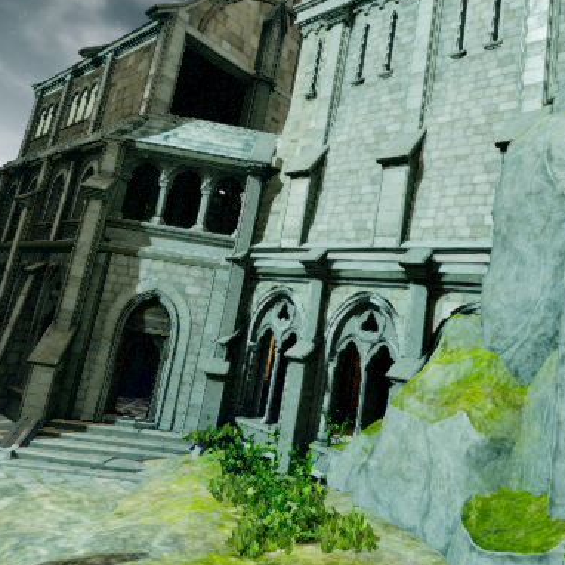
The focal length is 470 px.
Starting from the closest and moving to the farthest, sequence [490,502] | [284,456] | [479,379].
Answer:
[490,502], [479,379], [284,456]

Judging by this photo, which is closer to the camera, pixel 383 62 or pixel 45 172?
pixel 383 62

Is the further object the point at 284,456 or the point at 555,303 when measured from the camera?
the point at 284,456

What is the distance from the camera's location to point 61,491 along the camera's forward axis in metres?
11.6

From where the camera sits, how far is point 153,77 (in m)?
17.5

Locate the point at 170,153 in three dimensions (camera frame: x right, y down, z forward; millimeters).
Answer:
(-3558, -4288, 15852)

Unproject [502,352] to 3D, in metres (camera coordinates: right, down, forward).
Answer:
(4.11, 1.30, 8.47)

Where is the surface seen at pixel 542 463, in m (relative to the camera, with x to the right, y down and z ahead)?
(3.88, 2.69, 6.82)

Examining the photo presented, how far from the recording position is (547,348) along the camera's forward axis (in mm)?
7508

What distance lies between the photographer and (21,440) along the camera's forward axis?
1380 cm

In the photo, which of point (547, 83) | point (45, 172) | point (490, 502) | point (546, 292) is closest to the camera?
point (490, 502)

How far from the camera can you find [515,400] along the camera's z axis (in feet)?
25.6

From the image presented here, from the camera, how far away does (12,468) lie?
42.0ft

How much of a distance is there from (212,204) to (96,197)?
13.4m

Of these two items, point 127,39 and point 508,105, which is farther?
point 127,39

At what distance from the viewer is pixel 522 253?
8048 mm

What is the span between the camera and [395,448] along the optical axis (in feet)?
28.6

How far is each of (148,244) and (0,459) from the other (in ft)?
21.8

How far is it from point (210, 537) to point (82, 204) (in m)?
12.6

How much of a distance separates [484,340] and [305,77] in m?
11.3

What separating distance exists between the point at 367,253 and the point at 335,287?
1.54 m

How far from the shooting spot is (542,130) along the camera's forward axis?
25.5 ft

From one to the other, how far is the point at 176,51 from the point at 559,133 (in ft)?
48.6
